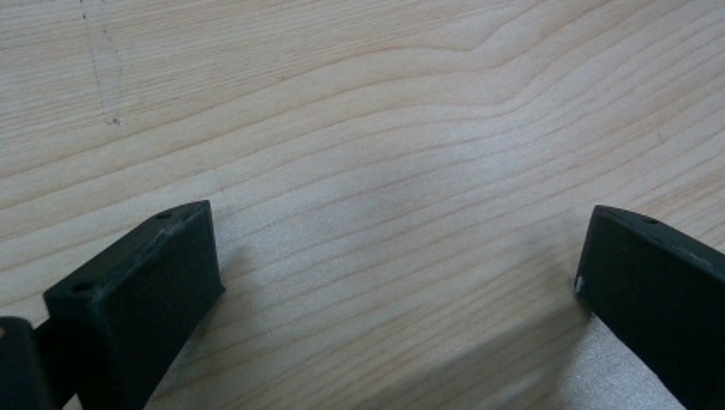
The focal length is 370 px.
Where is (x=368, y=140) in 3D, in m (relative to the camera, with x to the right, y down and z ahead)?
(0.002, -0.020, 0.118)

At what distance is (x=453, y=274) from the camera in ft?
0.329

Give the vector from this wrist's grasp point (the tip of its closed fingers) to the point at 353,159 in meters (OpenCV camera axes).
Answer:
(-0.013, -0.022, 0.001)

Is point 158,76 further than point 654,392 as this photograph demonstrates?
Yes

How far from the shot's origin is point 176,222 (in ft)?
0.240

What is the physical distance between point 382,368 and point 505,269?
0.138 ft

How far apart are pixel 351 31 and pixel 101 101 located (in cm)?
8.9

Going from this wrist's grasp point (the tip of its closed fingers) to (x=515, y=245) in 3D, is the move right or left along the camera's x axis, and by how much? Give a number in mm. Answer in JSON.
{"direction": "right", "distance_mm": 33}

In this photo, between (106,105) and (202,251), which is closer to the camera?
(202,251)

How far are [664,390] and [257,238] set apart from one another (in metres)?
0.110

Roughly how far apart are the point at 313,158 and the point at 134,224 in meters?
0.055

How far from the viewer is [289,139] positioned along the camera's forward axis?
0.118m

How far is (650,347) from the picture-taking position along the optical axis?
0.069 m

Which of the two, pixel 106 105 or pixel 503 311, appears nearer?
pixel 503 311

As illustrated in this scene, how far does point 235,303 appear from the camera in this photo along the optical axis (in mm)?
97

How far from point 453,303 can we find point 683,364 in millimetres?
46

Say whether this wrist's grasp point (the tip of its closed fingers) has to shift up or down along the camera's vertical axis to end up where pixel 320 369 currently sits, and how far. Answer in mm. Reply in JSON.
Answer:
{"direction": "down", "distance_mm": 33}

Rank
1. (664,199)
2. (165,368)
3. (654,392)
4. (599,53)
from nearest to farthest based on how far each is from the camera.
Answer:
(165,368), (654,392), (664,199), (599,53)

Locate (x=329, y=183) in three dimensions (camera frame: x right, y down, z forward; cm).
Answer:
(-1.0, -0.7, 11.1)

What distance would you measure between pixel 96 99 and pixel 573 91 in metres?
0.162

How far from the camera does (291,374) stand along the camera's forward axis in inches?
3.54

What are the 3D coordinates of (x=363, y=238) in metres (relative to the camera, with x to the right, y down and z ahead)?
(0.000, 0.009, 0.104)

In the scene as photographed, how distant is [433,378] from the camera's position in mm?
90

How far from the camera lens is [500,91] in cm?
12.6

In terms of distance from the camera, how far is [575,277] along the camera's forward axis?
0.100m

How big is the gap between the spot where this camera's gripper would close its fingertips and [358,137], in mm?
31

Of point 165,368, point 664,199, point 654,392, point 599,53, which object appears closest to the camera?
point 165,368
